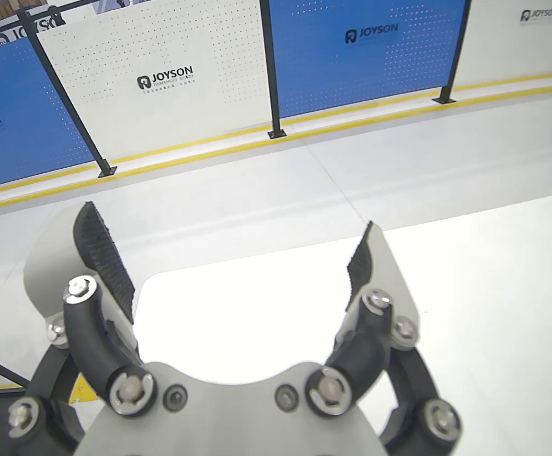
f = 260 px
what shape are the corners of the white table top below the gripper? rounded
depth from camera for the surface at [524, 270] 0.42 meters
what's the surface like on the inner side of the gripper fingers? they have dark, ridged pads on the inside.
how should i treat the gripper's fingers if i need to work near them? keep your hands clear of the fingers and linkages while it's powered so you don't get pinched.
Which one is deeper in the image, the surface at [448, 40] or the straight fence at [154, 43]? The surface at [448, 40]
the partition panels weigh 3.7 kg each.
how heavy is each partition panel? 3.7 kg
